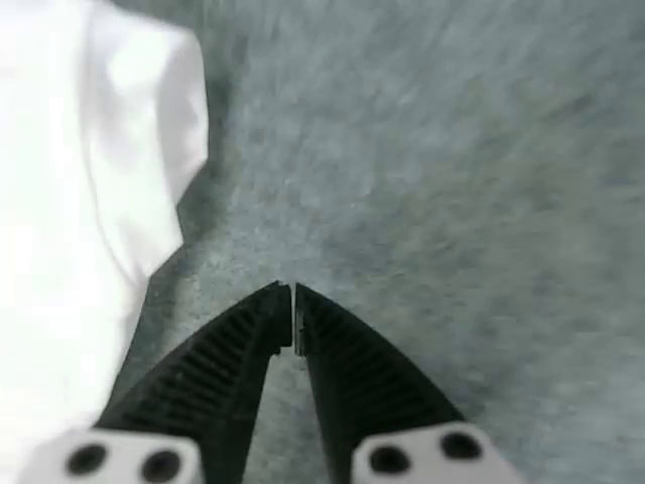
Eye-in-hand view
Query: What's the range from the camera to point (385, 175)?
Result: 13.9 cm
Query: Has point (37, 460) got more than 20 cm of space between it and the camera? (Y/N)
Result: N
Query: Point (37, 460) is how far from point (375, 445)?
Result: 5.3 cm
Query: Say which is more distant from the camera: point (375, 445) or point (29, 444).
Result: Point (29, 444)
